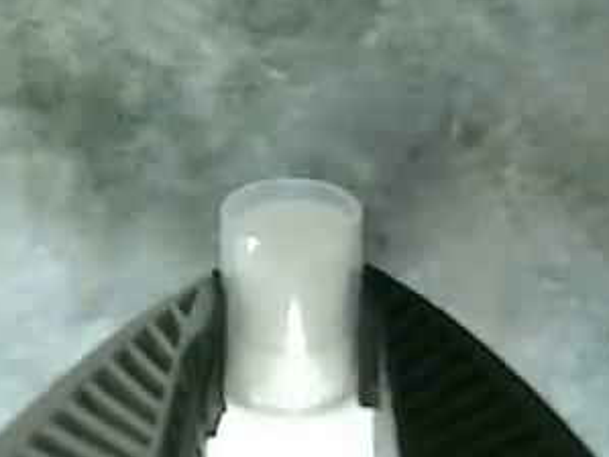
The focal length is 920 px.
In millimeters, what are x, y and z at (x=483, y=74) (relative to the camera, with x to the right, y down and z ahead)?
(23, -20, 115)

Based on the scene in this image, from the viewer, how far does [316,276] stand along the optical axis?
12.4 cm

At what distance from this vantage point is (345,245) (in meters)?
0.123

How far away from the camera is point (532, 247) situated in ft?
0.415

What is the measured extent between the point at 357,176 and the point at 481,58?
0.023m

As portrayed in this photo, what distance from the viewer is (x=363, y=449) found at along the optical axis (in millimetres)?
136

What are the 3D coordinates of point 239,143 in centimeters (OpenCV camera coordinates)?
(-0.9, -1.1, 12.1)

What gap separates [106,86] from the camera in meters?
0.118

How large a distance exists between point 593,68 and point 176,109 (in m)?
0.054

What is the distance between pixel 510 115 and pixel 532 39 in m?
0.010

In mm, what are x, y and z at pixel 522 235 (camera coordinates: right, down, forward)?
(30, 1, 126)

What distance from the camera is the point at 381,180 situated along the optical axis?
0.402 ft

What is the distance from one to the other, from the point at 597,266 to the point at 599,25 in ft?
0.113

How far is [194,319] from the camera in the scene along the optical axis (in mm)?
120

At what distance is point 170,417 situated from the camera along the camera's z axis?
0.347 feet

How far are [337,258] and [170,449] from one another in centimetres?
3.5

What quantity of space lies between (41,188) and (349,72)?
44 millimetres

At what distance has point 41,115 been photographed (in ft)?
0.395
